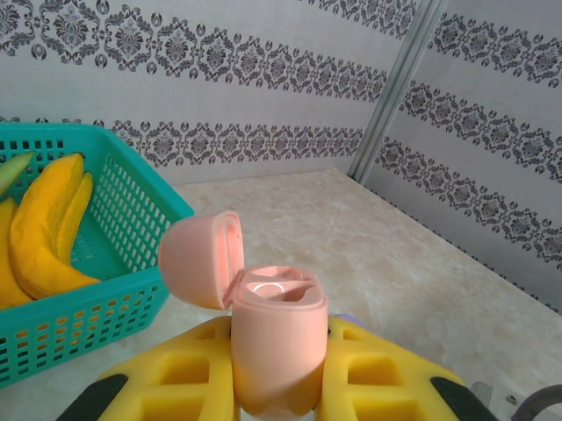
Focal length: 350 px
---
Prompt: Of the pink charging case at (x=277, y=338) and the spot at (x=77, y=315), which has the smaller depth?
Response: pink charging case at (x=277, y=338)

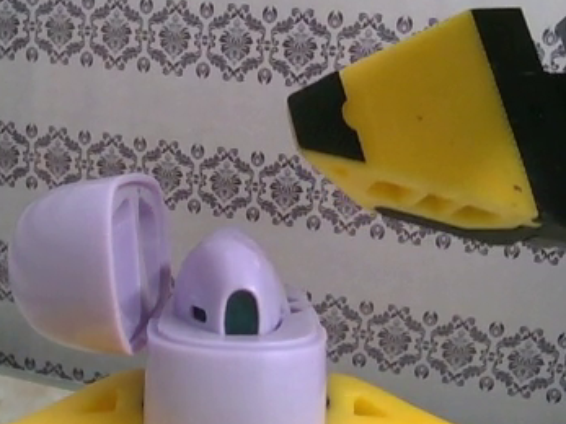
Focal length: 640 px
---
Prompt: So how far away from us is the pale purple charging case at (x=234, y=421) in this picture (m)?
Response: 0.065

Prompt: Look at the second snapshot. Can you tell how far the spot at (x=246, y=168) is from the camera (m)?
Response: 0.615

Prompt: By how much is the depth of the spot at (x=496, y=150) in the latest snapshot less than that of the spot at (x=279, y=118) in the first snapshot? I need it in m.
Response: 0.465

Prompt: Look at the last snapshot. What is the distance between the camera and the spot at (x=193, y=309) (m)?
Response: 0.071

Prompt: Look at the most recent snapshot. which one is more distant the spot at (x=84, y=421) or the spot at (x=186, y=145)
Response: spot at (x=186, y=145)

